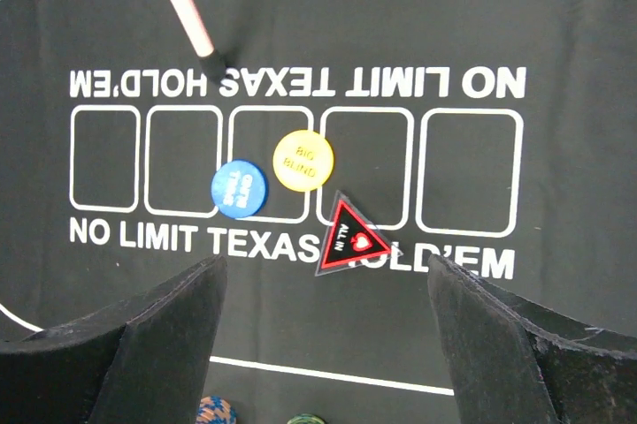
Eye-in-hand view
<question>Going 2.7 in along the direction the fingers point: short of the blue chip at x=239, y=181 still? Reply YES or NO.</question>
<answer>YES</answer>
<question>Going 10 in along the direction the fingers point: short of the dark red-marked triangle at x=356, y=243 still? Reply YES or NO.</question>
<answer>NO</answer>
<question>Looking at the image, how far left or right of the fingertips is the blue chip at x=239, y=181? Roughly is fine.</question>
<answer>For the blue chip at x=239, y=181: 7 cm to the left.</answer>
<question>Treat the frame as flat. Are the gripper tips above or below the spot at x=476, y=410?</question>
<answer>In the frame, the gripper tips are above the spot at x=476, y=410.</answer>
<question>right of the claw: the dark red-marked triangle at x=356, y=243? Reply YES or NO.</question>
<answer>YES</answer>
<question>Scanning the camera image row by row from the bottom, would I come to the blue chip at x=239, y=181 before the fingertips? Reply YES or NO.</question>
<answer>NO.</answer>
